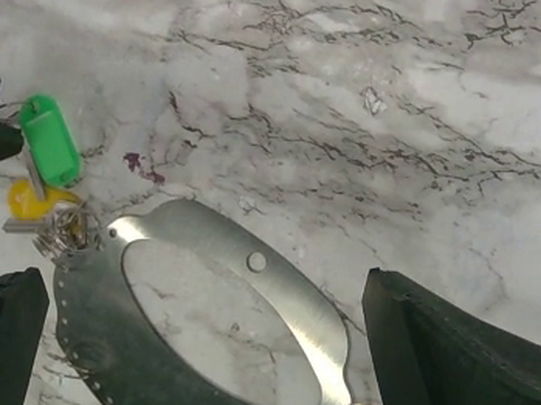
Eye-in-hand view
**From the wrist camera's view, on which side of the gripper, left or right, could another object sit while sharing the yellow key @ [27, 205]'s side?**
left

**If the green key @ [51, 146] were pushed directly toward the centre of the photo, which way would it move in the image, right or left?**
right

